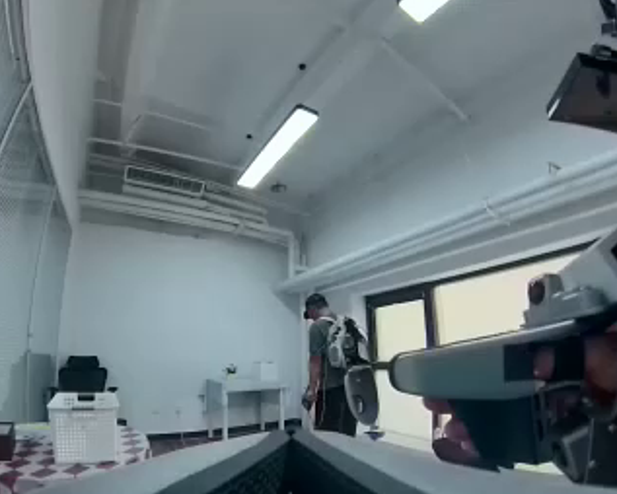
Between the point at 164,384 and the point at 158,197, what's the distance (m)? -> 2.189
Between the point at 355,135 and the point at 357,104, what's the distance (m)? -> 0.433
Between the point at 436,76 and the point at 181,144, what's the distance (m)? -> 2.717
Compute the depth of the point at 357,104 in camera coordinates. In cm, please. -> 279.3
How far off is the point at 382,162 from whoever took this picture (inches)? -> 135.2
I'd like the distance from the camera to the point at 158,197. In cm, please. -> 311.7
